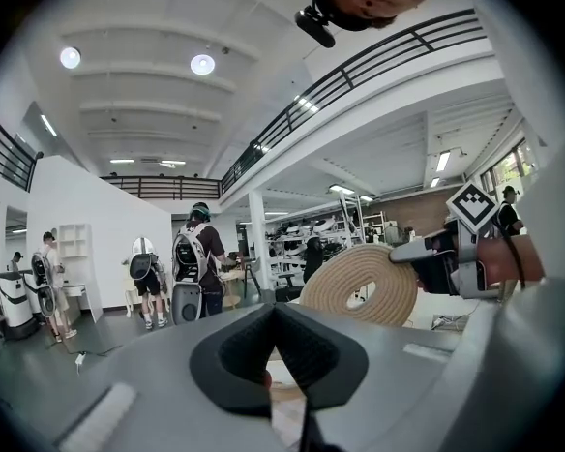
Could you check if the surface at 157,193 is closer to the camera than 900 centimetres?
yes
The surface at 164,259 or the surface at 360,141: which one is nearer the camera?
the surface at 360,141
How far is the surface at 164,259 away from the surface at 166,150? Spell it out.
five hundred seventy-seven centimetres
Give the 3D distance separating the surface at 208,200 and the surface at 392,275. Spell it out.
five hundred forty-five centimetres
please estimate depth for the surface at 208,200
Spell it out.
four hundred seventy-seven centimetres
